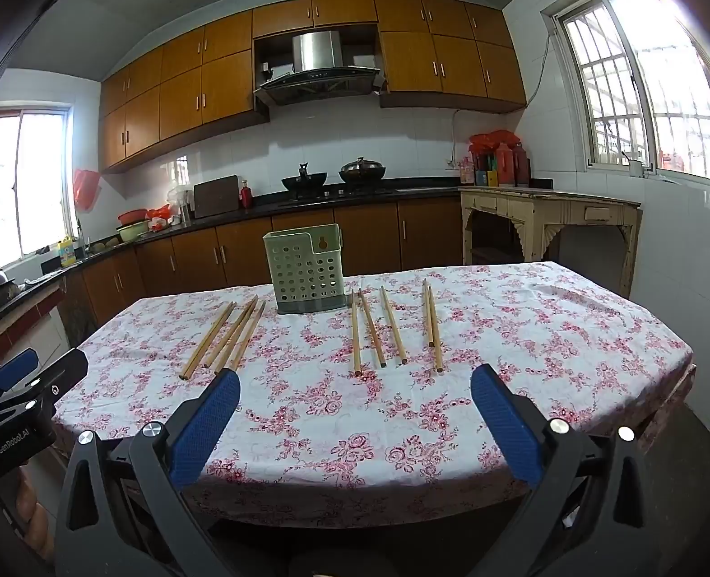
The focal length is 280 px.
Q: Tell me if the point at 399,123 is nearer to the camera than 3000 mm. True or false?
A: true
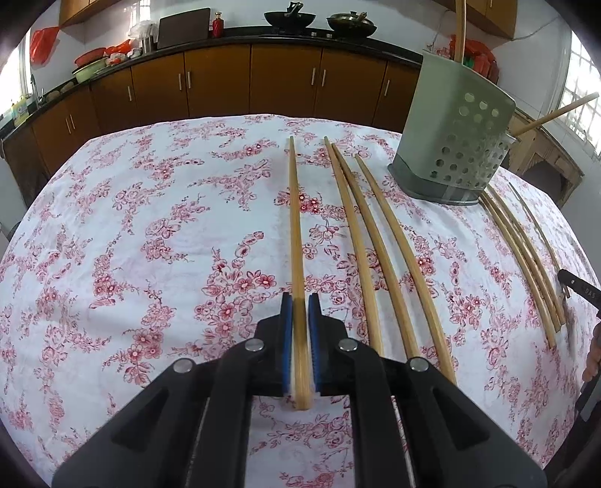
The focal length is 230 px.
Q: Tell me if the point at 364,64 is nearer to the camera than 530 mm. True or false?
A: false
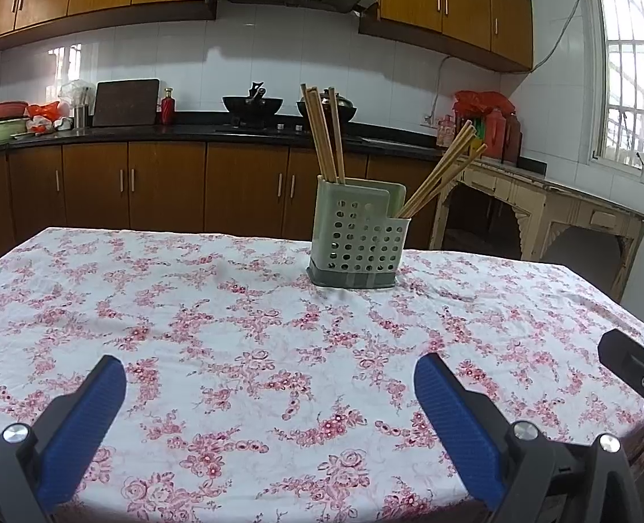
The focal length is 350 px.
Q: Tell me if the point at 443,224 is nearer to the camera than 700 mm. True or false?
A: false
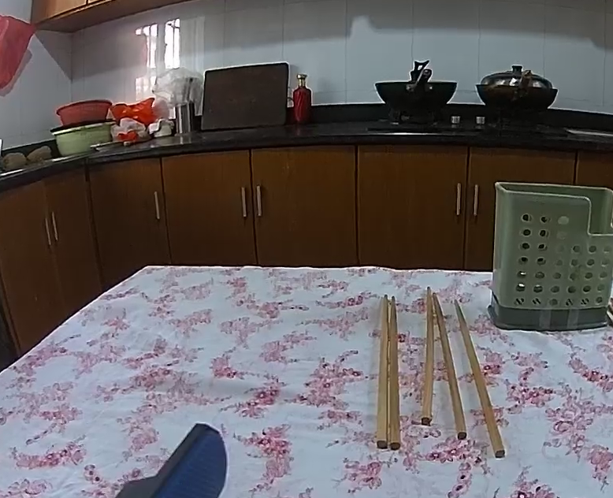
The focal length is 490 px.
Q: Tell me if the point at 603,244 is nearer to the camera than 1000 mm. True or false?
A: true
